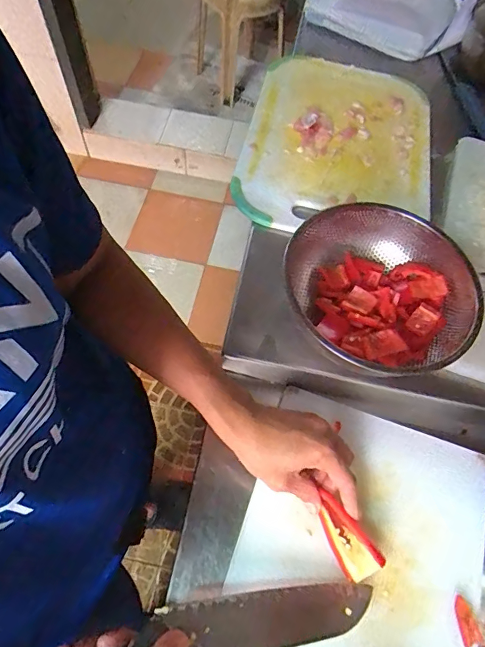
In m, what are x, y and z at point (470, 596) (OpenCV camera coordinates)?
(0.196, 0.232, 0.372)

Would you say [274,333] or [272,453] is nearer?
[272,453]

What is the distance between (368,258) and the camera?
1.593 ft

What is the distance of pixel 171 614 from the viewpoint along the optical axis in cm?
32.1

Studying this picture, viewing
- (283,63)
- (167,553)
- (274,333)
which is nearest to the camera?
(274,333)

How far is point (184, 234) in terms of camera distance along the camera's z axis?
5.084 ft

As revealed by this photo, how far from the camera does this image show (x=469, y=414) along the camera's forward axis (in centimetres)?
44.2

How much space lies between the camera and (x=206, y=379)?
366 mm

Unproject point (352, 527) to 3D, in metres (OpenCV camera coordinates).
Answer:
(0.094, 0.173, 0.369)

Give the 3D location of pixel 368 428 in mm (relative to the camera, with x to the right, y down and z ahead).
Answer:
(129, 105, 435)

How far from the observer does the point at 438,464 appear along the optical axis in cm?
42.3

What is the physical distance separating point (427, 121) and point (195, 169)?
1083 millimetres

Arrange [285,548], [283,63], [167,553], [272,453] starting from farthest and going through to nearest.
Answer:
[167,553]
[283,63]
[285,548]
[272,453]

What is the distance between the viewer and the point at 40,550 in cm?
25.5

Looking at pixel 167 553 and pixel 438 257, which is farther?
pixel 167 553

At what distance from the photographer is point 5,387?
0.650 feet

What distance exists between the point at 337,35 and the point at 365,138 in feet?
0.85

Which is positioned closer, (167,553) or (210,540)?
(210,540)

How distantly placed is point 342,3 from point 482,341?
65.4 cm

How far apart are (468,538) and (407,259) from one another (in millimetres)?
277

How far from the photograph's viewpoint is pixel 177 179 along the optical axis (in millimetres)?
1577

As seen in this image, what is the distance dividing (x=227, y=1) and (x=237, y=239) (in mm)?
779

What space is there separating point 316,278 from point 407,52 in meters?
0.51
